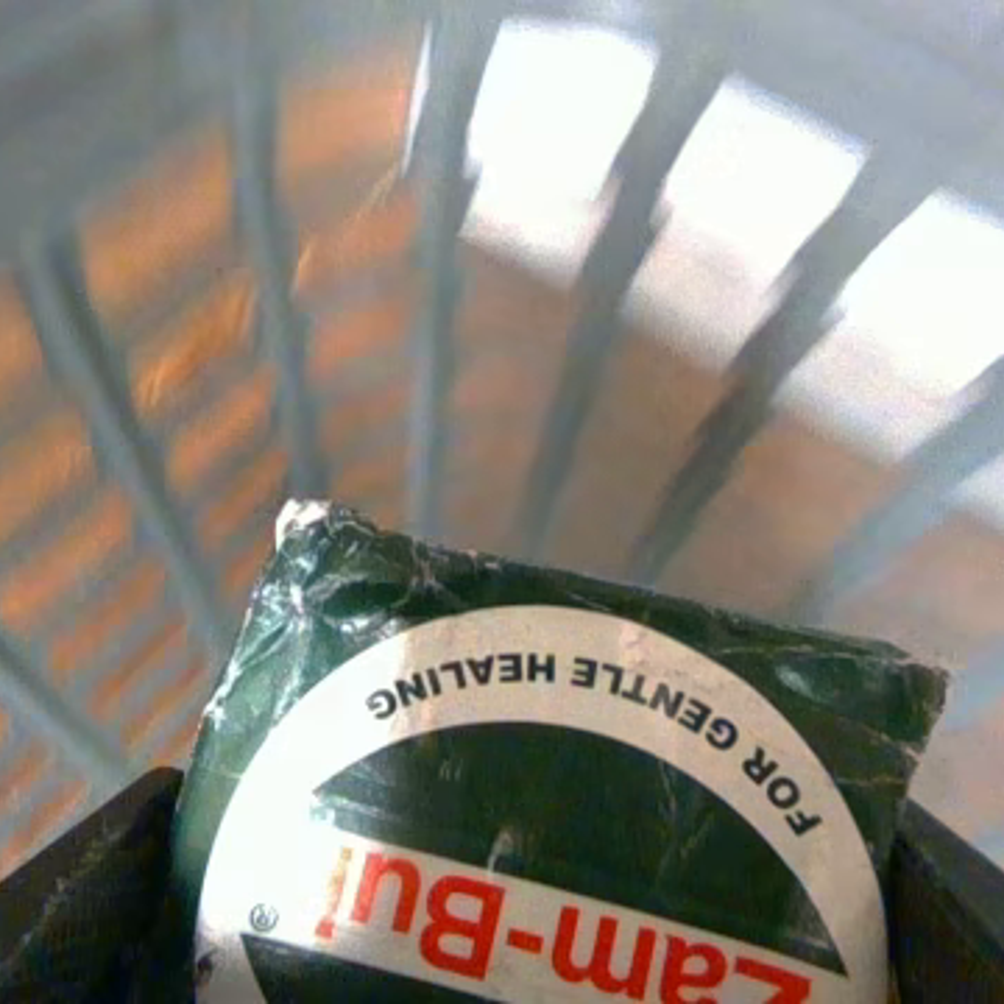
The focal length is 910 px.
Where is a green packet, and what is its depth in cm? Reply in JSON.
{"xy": [548, 782], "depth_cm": 7.3}
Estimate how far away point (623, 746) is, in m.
0.07
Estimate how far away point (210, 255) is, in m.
0.14
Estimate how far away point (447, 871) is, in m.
0.07
